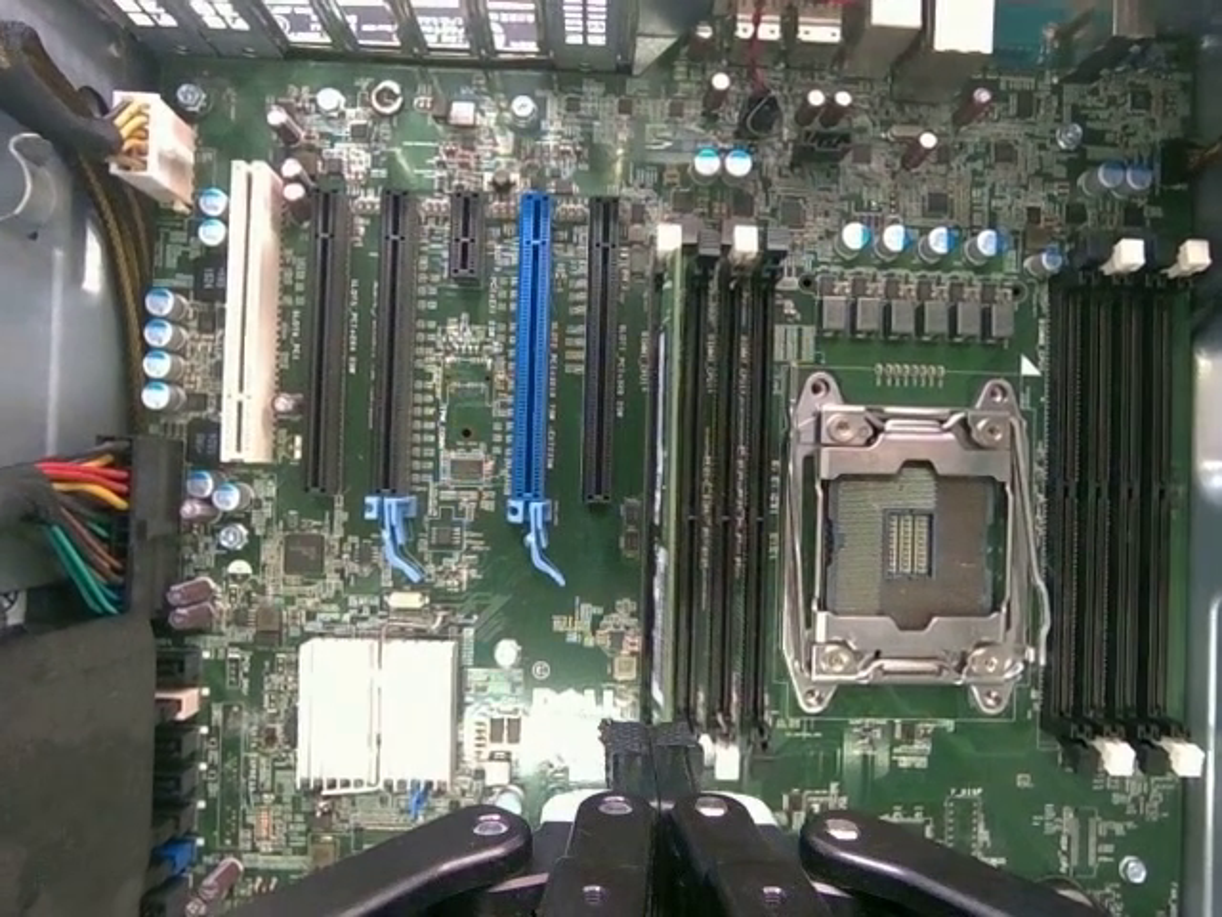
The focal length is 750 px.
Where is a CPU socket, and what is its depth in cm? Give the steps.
Position in the image: (909, 568)
Opposite edges: (914, 682), (917, 407)
Span in the image = sqrt((917 - 914)^2 + (682 - 407)^2) = 275 px
True span ≈ 8.4 cm
Distance from the camera = focal length * true span / span in the image = 750 * 8.4 / 275 = 22.9 cm
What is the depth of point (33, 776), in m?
0.157
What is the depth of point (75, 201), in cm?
20.2
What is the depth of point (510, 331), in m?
0.229
